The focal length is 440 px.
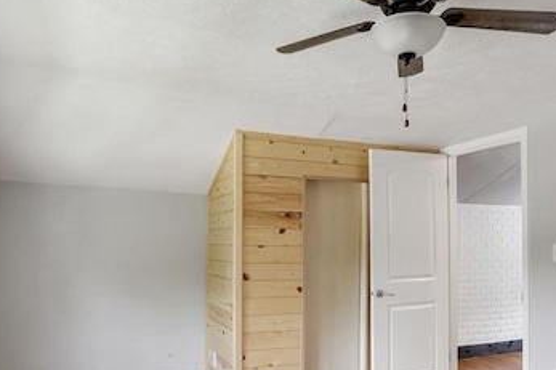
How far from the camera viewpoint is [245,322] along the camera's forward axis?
3.03 m

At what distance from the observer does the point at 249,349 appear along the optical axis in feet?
9.88

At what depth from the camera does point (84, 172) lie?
3.49 metres

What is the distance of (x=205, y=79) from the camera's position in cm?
263

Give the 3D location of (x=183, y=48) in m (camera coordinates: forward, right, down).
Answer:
(2.29, -0.48, -0.67)

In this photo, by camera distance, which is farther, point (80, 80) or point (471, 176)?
point (471, 176)

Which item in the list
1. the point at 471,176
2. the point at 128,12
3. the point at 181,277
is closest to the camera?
the point at 128,12

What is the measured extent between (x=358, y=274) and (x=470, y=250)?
7.24 feet

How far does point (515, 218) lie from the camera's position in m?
5.44

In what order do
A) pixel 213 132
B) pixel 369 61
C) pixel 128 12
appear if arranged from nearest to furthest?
pixel 128 12
pixel 369 61
pixel 213 132

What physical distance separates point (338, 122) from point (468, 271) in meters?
2.89

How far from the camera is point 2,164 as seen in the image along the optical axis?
325 centimetres

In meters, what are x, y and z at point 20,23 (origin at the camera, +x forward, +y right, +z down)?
(2.05, -1.17, -0.72)

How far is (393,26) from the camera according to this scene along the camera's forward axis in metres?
1.60

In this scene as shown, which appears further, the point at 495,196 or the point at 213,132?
the point at 495,196

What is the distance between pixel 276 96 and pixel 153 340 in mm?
2327

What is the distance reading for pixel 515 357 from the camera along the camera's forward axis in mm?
4909

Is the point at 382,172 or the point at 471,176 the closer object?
the point at 382,172

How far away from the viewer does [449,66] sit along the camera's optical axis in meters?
2.57

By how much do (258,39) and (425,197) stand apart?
206cm

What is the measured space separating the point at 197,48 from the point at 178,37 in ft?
0.43

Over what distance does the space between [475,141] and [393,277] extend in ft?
4.02

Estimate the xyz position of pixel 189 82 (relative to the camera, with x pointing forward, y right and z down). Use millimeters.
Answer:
(2678, -528, -590)
